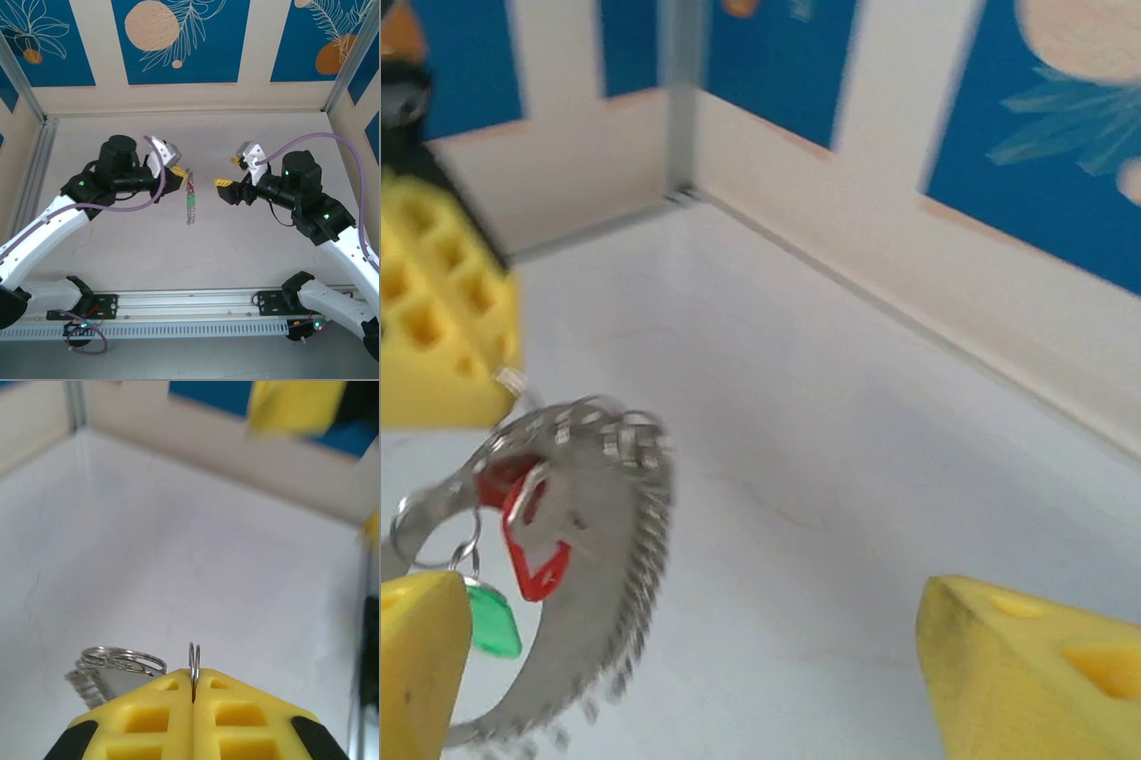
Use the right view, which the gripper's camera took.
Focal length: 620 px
<question>The green key at <493, 622>: still ahead of the fingertips after they advance 40 millimeters in the direction they face?</question>
<answer>Yes.</answer>
<question>from the fingertips, is the red key at <544, 575> under 50 millimeters away</question>
<answer>No.</answer>
<question>Aligning with the green key at <493, 622>. Lateral correction? Vertical correction?</question>
<answer>61 millimeters to the left / 79 millimeters down.</answer>
